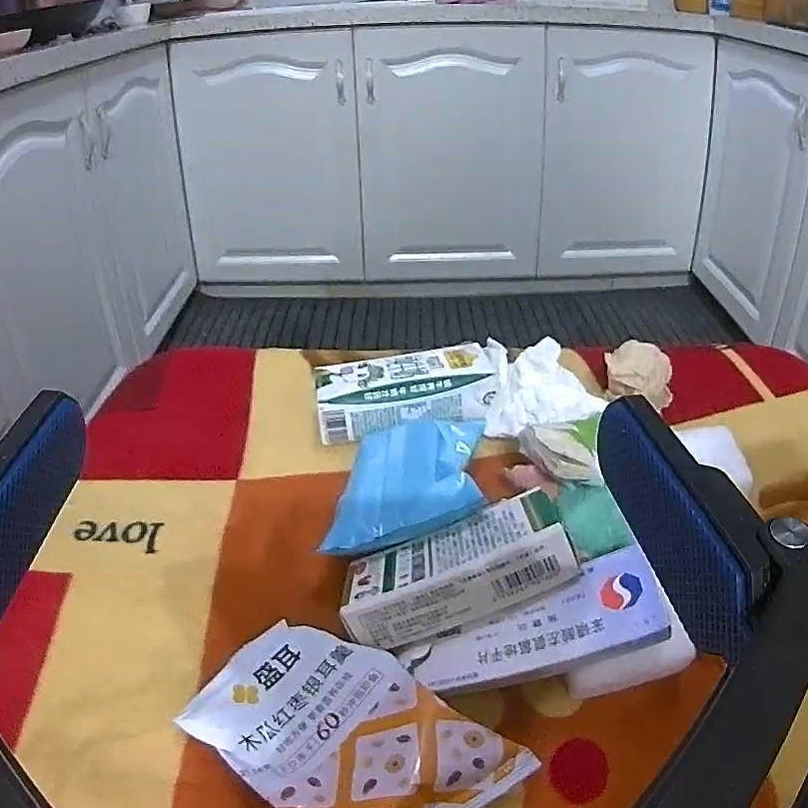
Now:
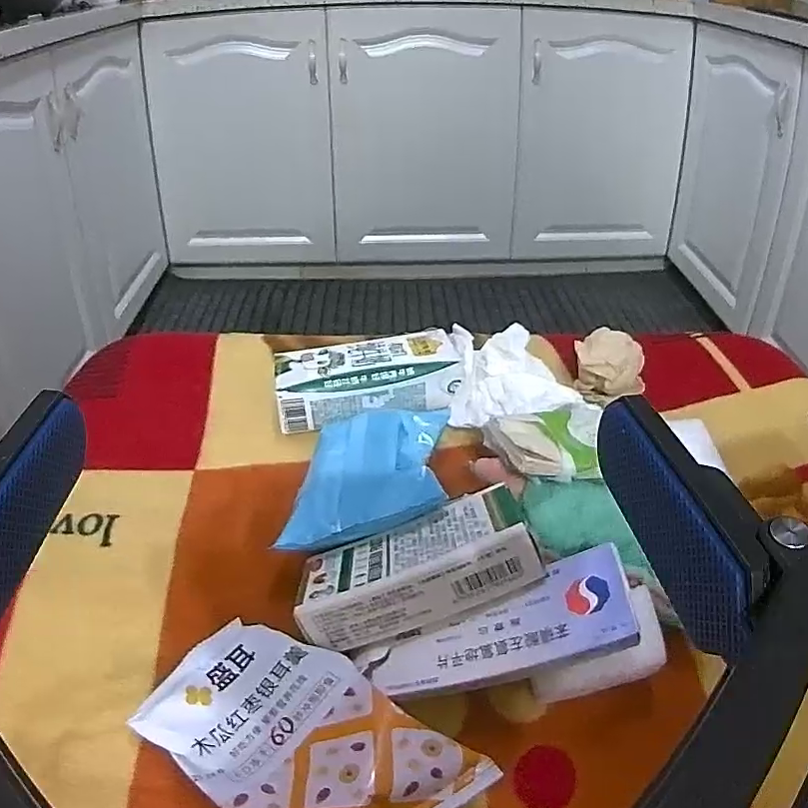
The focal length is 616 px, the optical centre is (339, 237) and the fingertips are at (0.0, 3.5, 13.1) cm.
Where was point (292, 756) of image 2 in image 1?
[338, 749]
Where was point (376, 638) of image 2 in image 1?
[418, 636]
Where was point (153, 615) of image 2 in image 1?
[199, 618]
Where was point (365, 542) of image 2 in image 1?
[406, 546]
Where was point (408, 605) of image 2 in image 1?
[450, 604]
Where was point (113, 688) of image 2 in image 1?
[156, 688]
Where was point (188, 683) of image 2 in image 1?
[235, 682]
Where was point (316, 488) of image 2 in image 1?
[358, 495]
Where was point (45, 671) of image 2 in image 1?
[88, 672]
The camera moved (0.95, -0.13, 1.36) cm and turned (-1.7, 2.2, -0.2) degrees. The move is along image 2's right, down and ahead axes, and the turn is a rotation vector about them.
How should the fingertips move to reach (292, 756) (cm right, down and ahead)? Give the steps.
Same point in image 1: (338, 749)
Lens distortion: too large to triangulate
Depth by eye ≈ 16.5 cm
Right of the camera ≈ -1.7 cm
Down from the camera ≈ 19.0 cm
Offset = (right, down, depth) - fingertips = (-1.7, 19.0, 16.5) - (0.0, 3.5, 13.1) = (-1.7, 15.5, 3.4) cm
Is that point where the fingertips would close? no
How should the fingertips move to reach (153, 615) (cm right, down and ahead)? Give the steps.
Same point in image 1: (199, 618)
Lens distortion: too large to triangulate
Depth by eye ≈ 24.8 cm
Right of the camera ≈ -9.0 cm
Down from the camera ≈ 18.4 cm
Offset = (right, down, depth) - fingertips = (-9.0, 18.4, 24.8) - (0.0, 3.5, 13.1) = (-9.0, 14.9, 11.7) cm
Is that point where the fingertips would close? no
